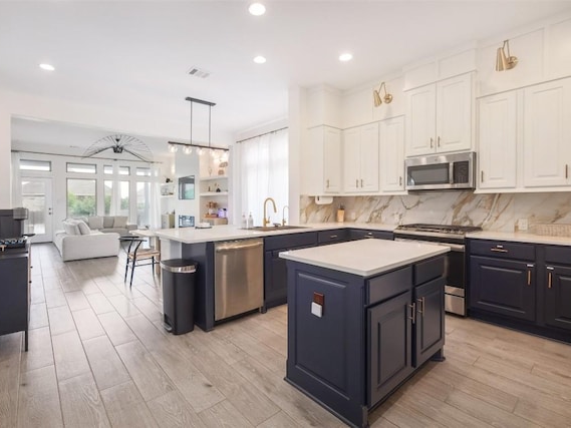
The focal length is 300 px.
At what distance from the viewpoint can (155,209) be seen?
423 inches

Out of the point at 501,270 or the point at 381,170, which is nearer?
the point at 501,270

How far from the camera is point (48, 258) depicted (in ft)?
21.2

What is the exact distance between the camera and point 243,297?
310 centimetres

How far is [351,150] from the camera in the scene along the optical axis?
453cm

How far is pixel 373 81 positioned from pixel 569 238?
2855 millimetres

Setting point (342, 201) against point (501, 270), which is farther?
point (342, 201)

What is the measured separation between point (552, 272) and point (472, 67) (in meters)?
2.15

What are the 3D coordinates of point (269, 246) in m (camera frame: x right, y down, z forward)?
(-0.18, 0.35, 3.32)

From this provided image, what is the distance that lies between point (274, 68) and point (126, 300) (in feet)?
11.2

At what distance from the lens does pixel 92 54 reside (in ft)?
10.9

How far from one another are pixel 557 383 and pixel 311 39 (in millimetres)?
3476

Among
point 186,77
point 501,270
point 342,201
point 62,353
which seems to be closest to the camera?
point 62,353

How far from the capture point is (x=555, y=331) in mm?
2706

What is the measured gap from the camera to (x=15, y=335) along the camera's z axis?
2.70 m

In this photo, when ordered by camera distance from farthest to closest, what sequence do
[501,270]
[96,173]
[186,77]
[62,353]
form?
[96,173], [186,77], [501,270], [62,353]

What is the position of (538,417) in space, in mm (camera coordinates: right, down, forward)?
(1417, 1145, 1755)

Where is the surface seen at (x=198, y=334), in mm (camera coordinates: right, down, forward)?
(-814, 1118, 2772)

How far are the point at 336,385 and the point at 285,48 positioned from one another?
321 cm

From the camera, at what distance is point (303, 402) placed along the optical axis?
6.06 feet

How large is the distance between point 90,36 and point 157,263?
339 cm

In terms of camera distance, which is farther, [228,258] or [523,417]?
[228,258]

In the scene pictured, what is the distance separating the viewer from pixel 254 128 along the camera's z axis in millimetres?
6463
